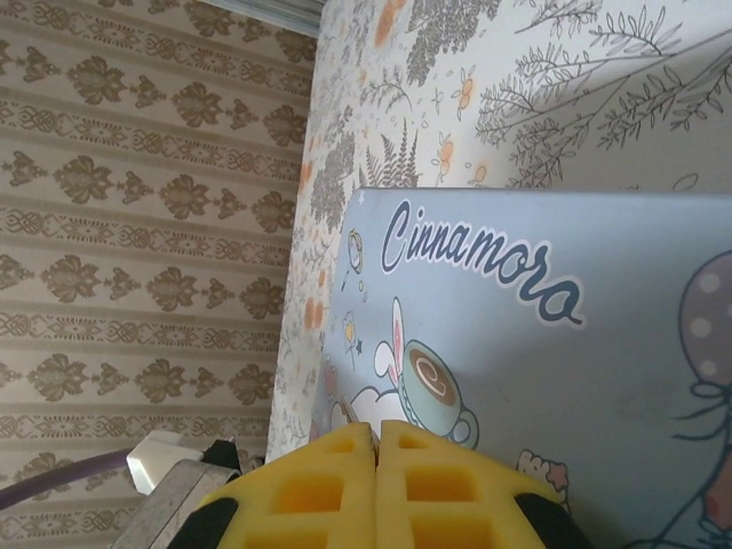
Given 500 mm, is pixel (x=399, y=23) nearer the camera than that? Yes
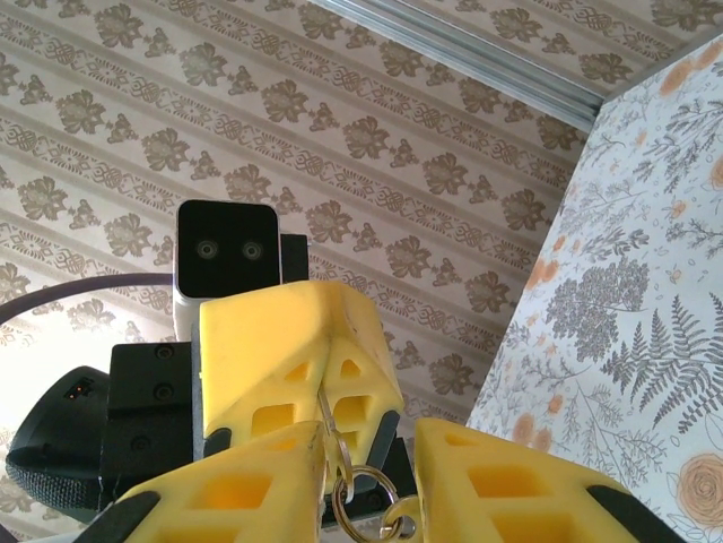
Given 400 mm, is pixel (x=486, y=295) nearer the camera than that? No
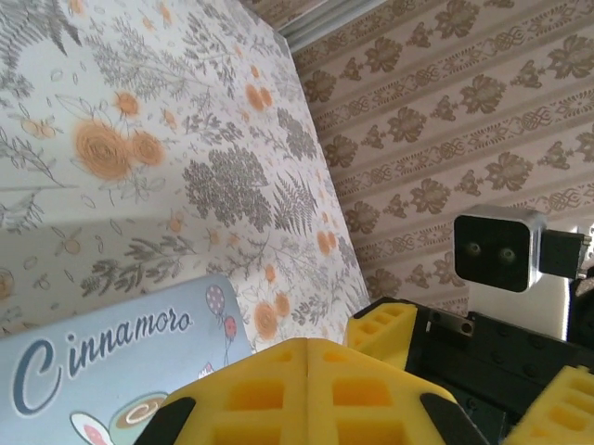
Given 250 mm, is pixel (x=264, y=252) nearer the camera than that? No
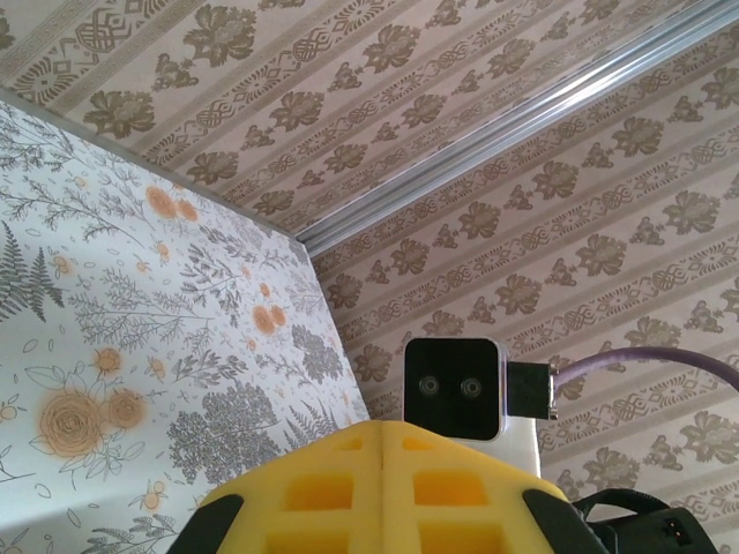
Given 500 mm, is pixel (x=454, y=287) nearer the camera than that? No
